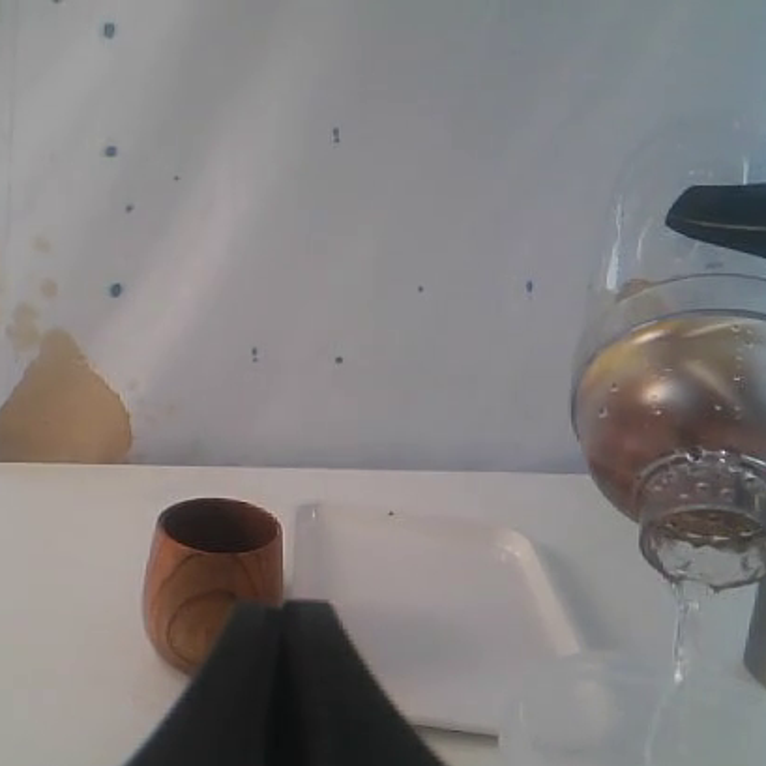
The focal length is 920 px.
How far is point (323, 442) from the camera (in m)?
0.672
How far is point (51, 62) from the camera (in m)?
0.551
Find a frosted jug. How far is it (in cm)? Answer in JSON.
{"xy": [718, 750], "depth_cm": 40.0}
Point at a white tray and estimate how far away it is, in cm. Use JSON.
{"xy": [456, 600], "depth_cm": 50.1}
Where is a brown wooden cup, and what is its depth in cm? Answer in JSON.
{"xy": [212, 583], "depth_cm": 39.6}
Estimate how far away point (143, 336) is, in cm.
62.0
